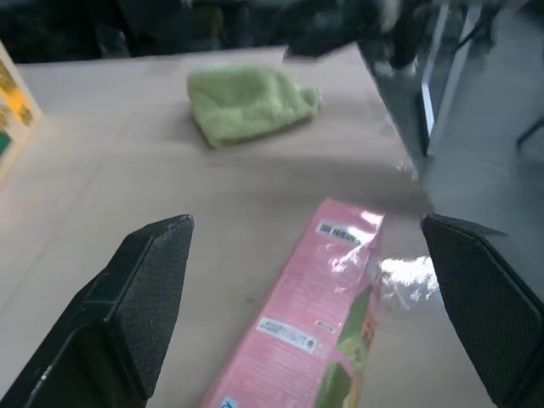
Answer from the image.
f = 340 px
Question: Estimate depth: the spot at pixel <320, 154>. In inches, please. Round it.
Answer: 14 inches

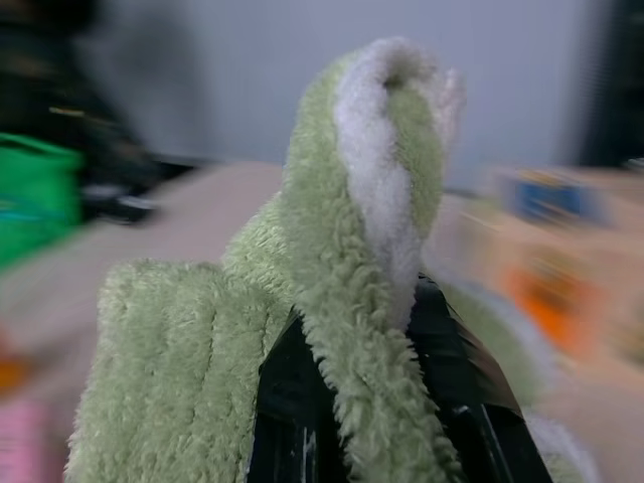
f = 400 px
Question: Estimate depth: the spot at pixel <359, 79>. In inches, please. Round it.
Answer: 3 inches

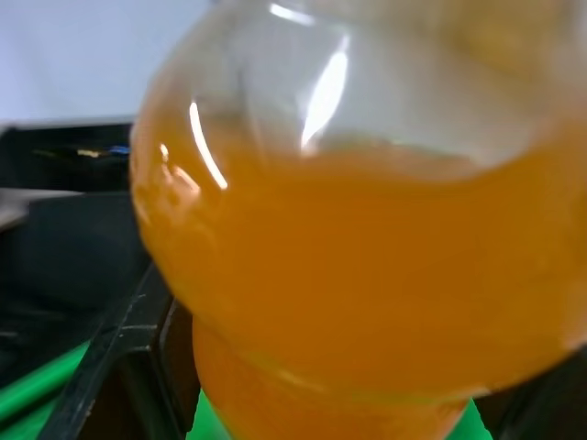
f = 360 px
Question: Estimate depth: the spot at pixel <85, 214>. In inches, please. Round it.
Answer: 32 inches

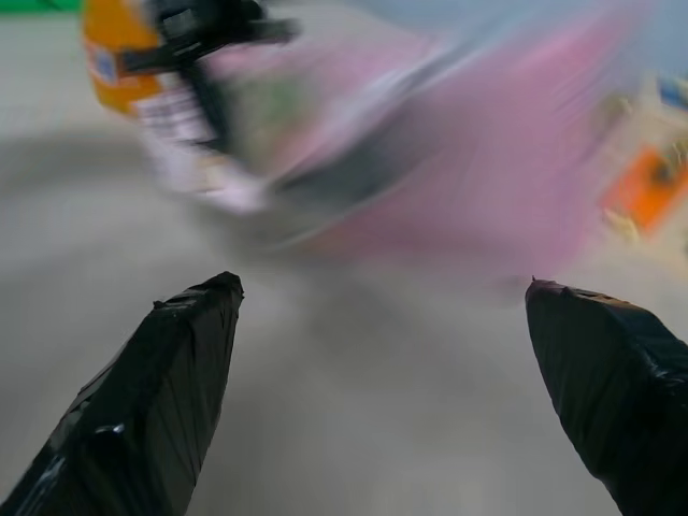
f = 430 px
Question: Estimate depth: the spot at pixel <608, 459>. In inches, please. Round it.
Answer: 3 inches

